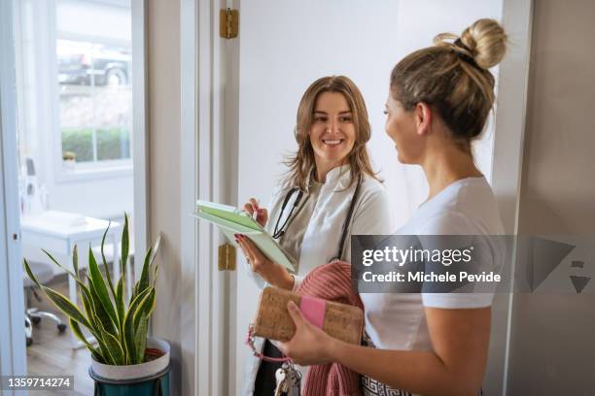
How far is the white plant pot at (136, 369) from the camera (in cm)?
209.8
